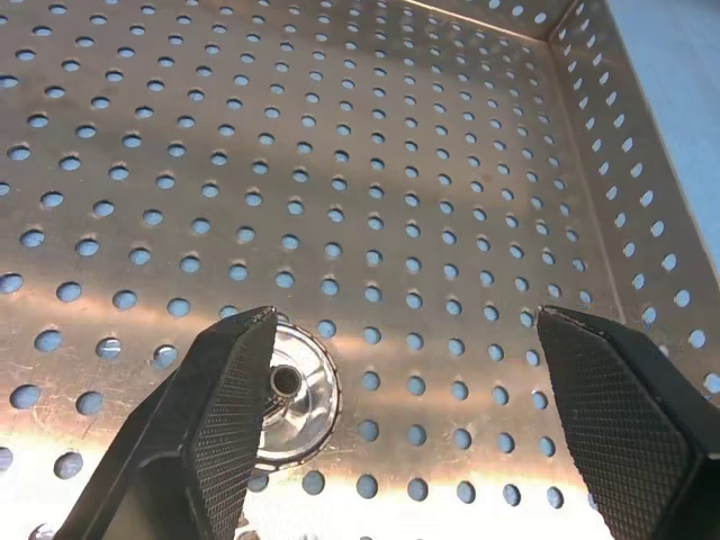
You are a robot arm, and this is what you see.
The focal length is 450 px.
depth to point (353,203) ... 22.2 cm
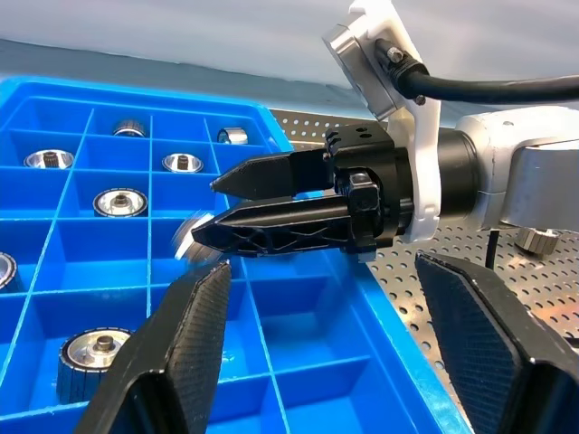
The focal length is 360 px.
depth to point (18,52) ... 46.7 cm
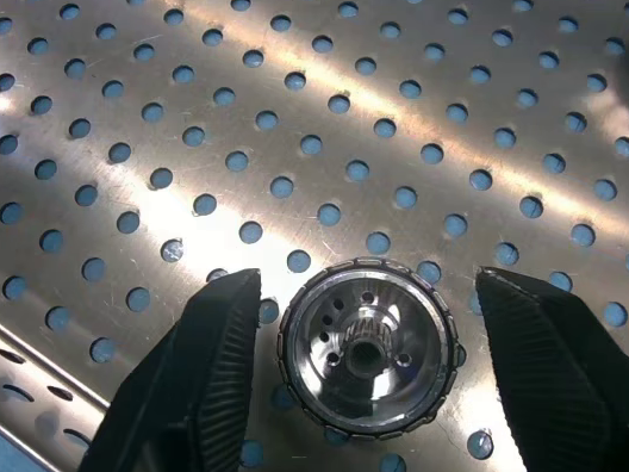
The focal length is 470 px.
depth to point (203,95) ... 17.4 cm
